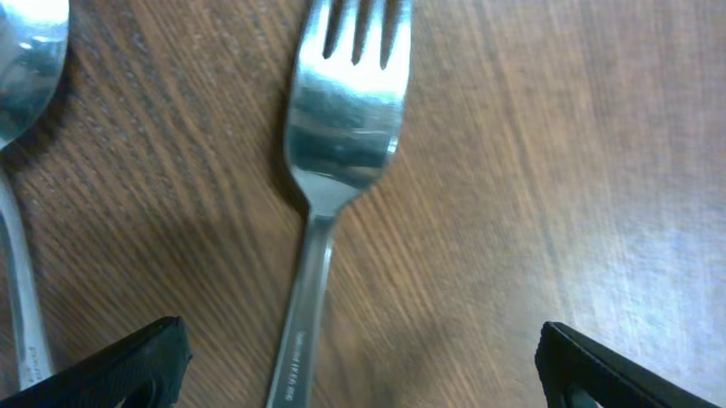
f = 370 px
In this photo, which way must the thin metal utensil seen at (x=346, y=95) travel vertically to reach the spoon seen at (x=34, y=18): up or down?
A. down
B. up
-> B. up
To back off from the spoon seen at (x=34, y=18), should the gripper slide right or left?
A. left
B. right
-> B. right
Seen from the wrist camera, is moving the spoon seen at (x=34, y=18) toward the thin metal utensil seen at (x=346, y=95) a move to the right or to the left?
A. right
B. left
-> A. right
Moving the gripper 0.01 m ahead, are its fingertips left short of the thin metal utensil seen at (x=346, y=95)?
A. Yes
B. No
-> A. Yes
